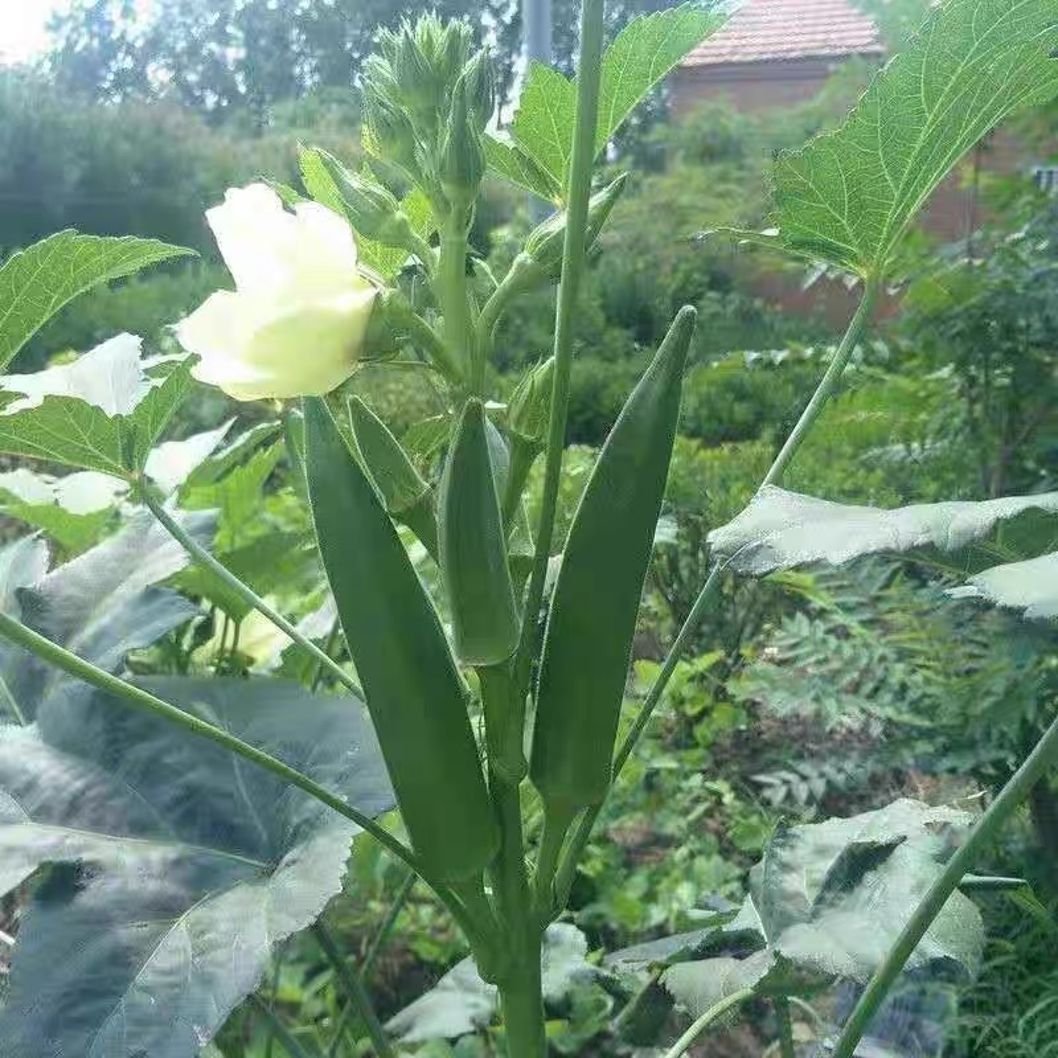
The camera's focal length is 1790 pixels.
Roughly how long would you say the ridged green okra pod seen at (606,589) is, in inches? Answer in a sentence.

The length of the ridged green okra pod seen at (606,589) is about 5.9 inches.

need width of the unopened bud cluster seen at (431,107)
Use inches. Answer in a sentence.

To grasp the unopened bud cluster seen at (431,107), the gripper must open about 1.4 inches.

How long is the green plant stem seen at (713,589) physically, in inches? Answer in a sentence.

At full length, the green plant stem seen at (713,589) measures close to 8.4 inches.

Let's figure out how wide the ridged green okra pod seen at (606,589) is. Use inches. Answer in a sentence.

Edge to edge, the ridged green okra pod seen at (606,589) spans 0.9 inches.

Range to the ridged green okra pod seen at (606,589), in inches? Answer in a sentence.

In this image, the depth of the ridged green okra pod seen at (606,589) is roughly 20.4 inches.

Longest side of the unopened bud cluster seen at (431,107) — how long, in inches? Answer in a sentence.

Lengthwise, the unopened bud cluster seen at (431,107) comes in at around 2.1 inches.

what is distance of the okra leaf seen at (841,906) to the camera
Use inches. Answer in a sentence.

Seen from the camera, the okra leaf seen at (841,906) lies at a depth of 23.7 inches.

